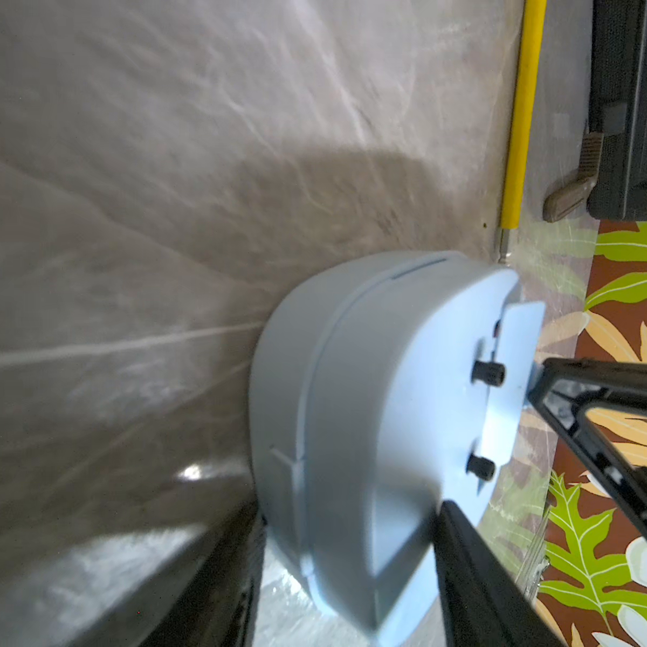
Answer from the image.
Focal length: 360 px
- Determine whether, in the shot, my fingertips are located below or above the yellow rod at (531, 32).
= below
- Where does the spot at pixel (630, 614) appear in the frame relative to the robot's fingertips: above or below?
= below
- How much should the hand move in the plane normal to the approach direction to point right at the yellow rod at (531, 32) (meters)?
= 0.088 right, then 0.125 up
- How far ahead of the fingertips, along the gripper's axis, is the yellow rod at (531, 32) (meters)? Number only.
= 0.151
